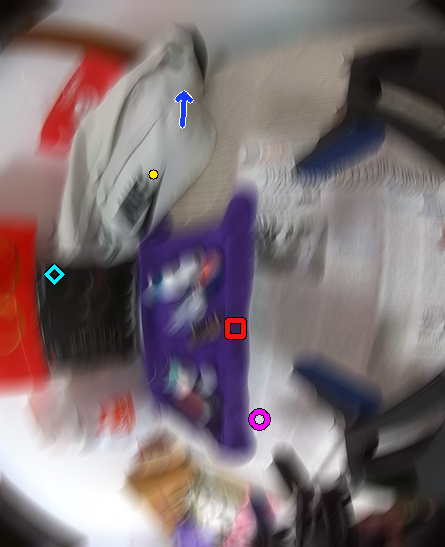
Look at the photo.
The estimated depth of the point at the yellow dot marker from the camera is 27.9 cm.
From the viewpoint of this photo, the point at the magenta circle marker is 26.0 cm away.
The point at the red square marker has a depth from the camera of 25.4 cm.
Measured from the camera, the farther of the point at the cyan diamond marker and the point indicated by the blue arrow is the point at the cyan diamond marker.
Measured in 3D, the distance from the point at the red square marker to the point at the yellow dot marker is 24.5 cm.
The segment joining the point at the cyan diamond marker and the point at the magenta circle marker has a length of 41.9 cm.
